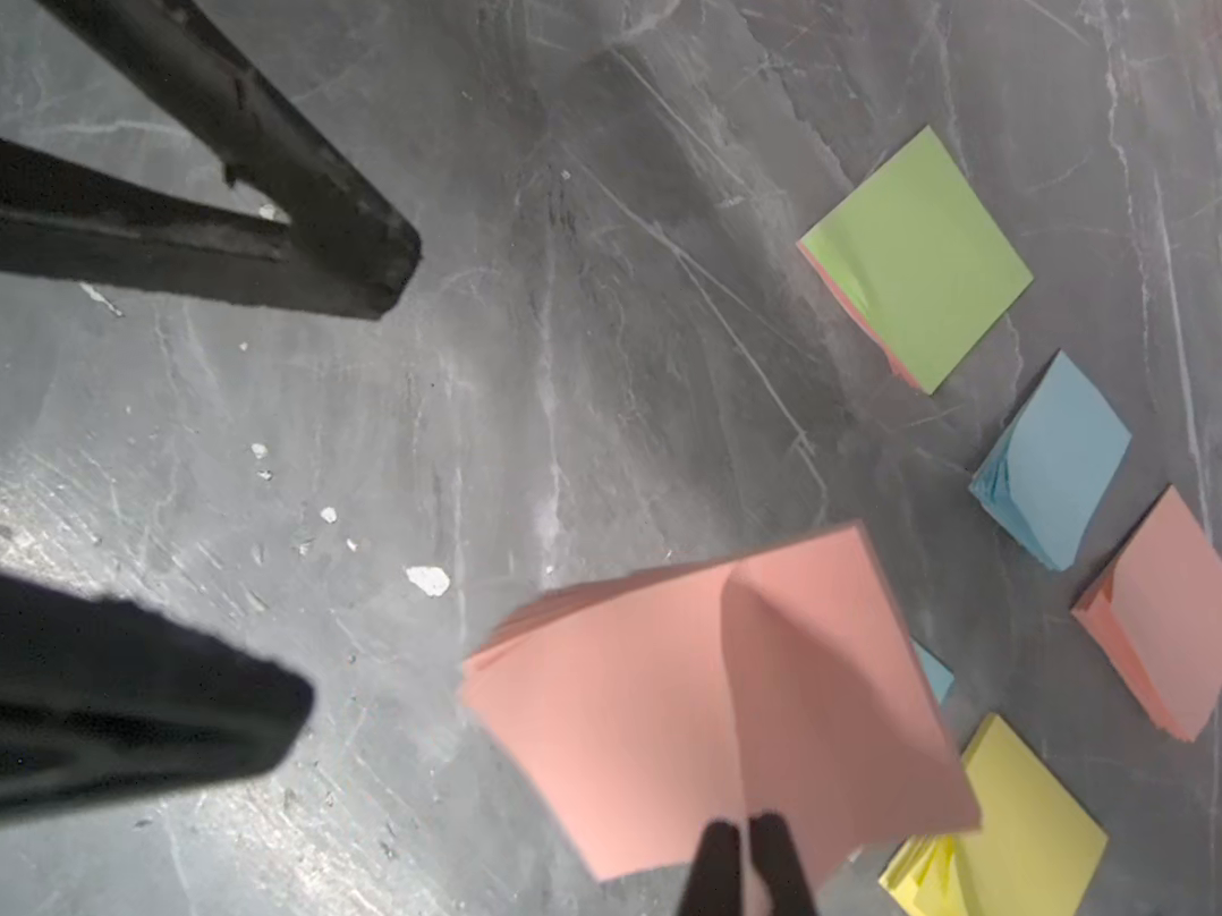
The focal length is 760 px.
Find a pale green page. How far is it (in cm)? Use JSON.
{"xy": [911, 248], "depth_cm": 30.5}
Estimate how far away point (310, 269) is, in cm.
9.9
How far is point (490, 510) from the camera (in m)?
0.258
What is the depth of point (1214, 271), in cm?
36.0
